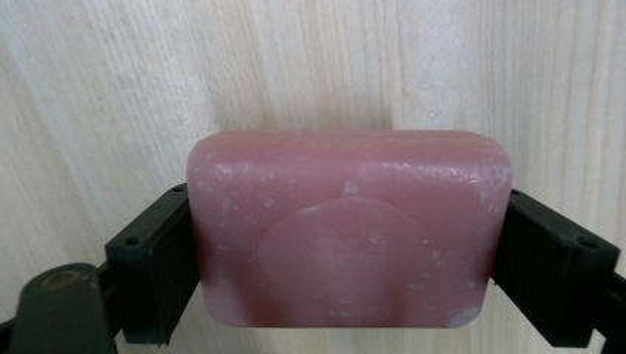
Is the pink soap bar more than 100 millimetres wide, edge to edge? No.
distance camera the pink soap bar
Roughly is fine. 68 millimetres.
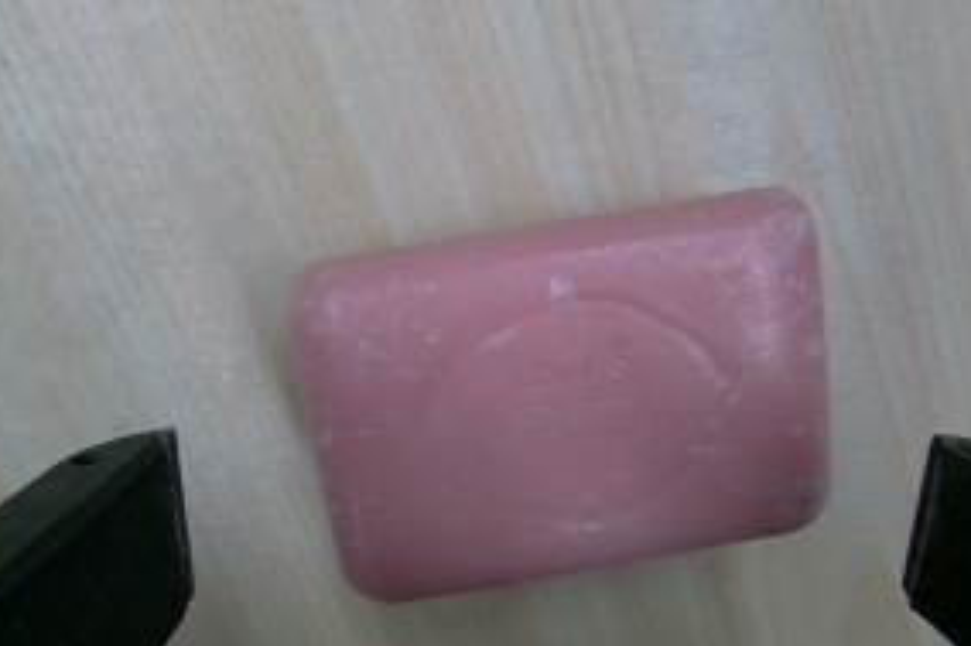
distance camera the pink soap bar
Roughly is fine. 105 millimetres.
